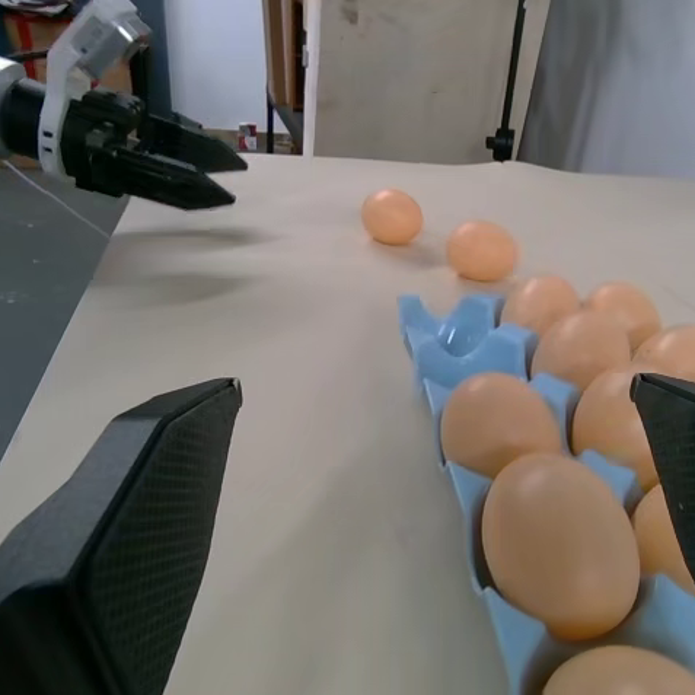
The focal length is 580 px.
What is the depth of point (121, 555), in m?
0.06
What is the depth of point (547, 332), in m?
0.26
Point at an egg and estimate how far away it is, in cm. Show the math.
Position in the image: (557, 535)
Endpoints: (529, 455), (589, 637)
Size in the image = √((589 - 529)² + (637 - 455)²) = 192 px
Actual size ≈ 5.1 cm
Distance from the camera = focal length × actual size / size in the image = 580 × 5.1 / 192 = 15.4 cm
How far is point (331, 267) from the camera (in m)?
0.40
